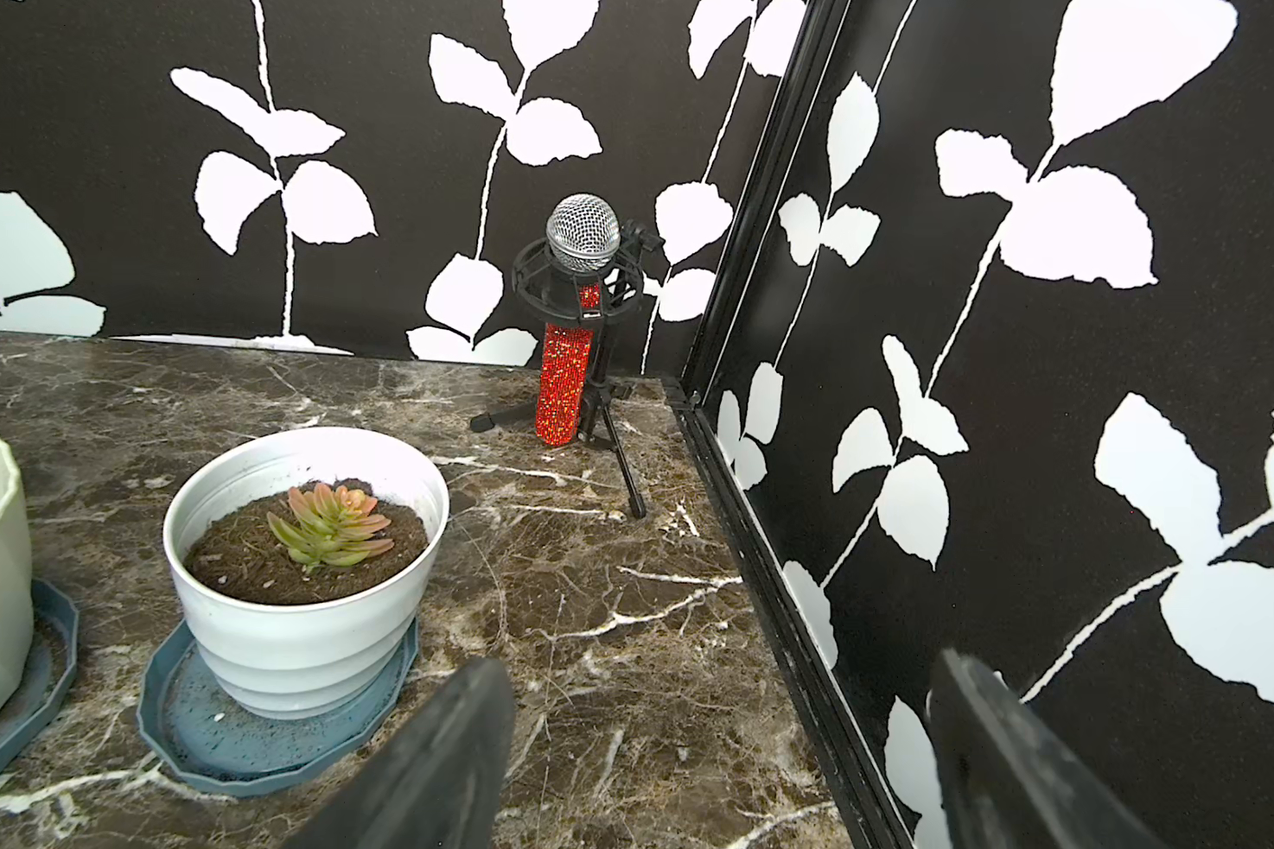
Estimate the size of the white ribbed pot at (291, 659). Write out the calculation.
True span ≈ 14.9 cm
Opposite edges: (277, 434), (360, 690)
Apparent span = √((360 − 277)² + (690 − 434)²) = 269 px
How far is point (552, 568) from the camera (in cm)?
48.1
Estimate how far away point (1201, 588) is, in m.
0.30
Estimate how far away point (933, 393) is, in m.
0.47
